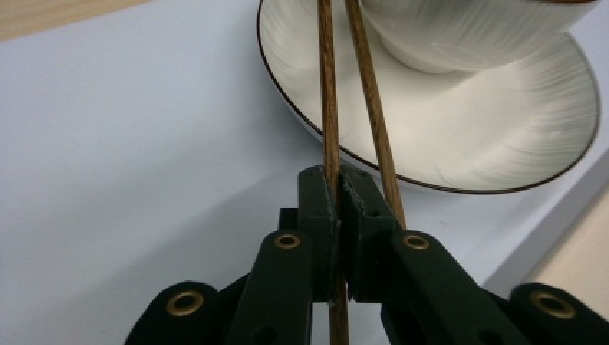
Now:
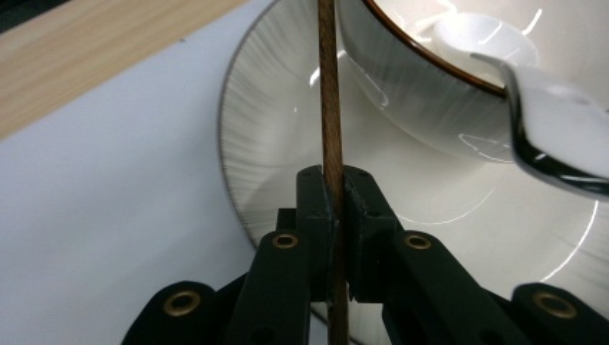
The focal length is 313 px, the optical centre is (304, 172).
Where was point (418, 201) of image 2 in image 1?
[398, 112]
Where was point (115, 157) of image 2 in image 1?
[153, 55]
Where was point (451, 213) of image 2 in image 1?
[422, 123]
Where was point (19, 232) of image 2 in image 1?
[63, 97]
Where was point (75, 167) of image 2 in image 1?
[117, 58]
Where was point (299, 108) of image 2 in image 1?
[310, 37]
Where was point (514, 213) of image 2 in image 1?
[469, 127]
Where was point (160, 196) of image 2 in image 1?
[190, 87]
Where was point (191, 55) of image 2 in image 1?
out of view
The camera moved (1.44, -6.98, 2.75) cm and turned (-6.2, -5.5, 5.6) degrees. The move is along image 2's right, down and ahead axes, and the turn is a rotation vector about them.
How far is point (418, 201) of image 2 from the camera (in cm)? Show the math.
Match in image 1: (398, 112)
Lens distortion: small
Corrected for the turn = (398, 112) rotated by (6.2, 5.5, -5.6) degrees = (427, 62)
Parallax in y = 62 - 201 = -139 px
Pixels from centre = 62 - 172 = -110 px
Depth = (focal length * move down - pixels from centre * move ahead) / parallax = (313 * (-6.98) - (-110) * 2.75) / (-139) = (-2184.74 - (-302.5)) / (-139) = -1882.24 / (-139) = 13.5 cm
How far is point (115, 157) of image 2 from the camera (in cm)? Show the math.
Match in image 1: (153, 55)
Lens distortion: small
Corrected for the turn = (153, 55) rotated by (6.2, 5.5, -5.6) degrees = (171, 35)
Parallax in y = 35 - 157 = -122 px
Pixels from centre = 35 - 172 = -137 px
Depth = (focal length * move down - pixels from centre * move ahead) / parallax = (313 * (-6.98) - (-137) * 2.75) / (-122) = (-2184.74 - (-376.75)) / (-122) = -1807.99 / (-122) = 14.8 cm
